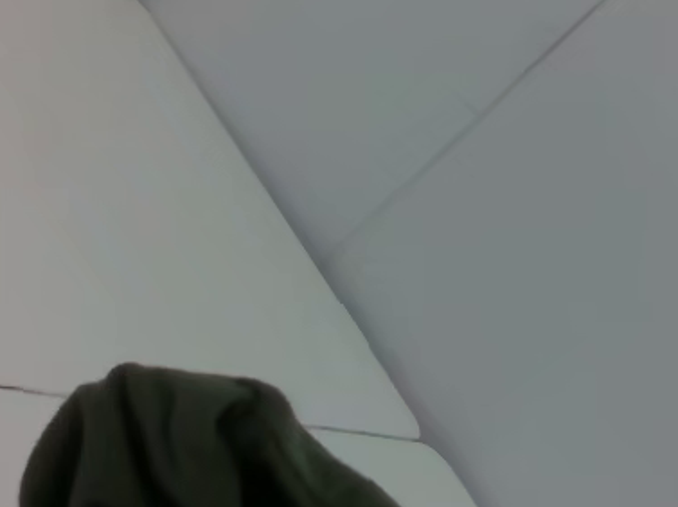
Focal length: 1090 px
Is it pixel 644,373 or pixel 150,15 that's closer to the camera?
pixel 644,373
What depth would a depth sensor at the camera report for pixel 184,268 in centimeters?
approximately 76.9cm
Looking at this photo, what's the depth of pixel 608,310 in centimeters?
approximately 84.5cm
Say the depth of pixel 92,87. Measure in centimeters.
approximately 89.2cm
